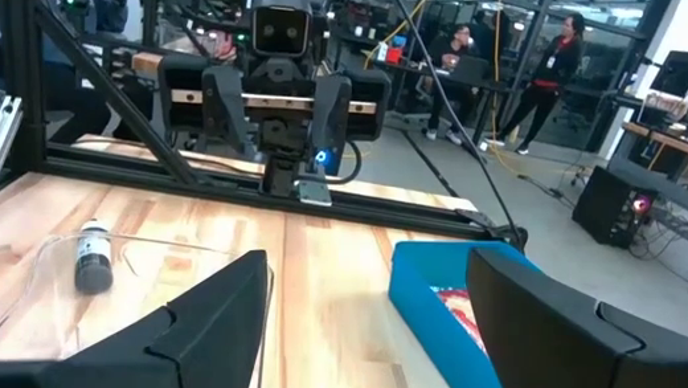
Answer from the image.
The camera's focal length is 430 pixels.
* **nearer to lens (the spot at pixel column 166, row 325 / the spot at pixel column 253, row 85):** The spot at pixel column 166, row 325
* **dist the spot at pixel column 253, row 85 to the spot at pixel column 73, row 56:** 359 mm
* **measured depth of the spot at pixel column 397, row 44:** 4136 mm
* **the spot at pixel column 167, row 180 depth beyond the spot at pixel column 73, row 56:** 85 mm
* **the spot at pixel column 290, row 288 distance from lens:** 501 mm
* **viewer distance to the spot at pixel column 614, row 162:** 3490 mm
